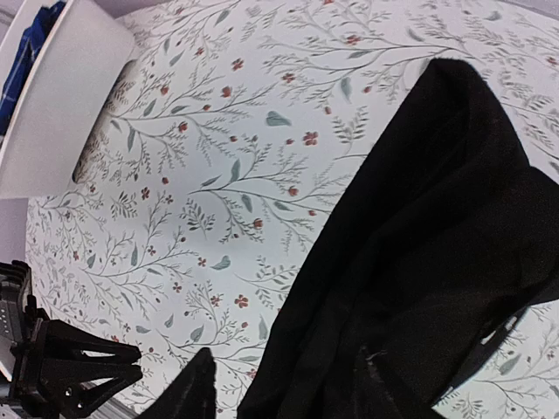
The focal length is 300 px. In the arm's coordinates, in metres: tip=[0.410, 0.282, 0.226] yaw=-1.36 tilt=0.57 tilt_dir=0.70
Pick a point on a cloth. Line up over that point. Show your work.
Cloth: pixel (435, 249)
Where the gripper would land: (343, 271)
Offset right in the image: about 0.093 m
Offset up in the image: about 0.019 m
Image right, in the arm's axes = (cos(yaw), sin(yaw)) = (cos(-1.36), sin(-1.36)) = (0.209, -0.978)
Image up, in the arm's axes = (-sin(yaw), cos(yaw)) = (0.978, 0.209)
Move = offset right * image right + offset up * image up = 0.093 * (0.209, -0.978) + 0.019 * (0.978, 0.209) = (0.038, -0.087) m
Goal = tip + move = (0.410, 0.282) + (0.038, -0.087) = (0.448, 0.195) m
Distance to move = sqrt(0.038^2 + (-0.087)^2) = 0.095 m
Lined up before the move (within 0.02 m)? 0.095 >= 0.02, so no
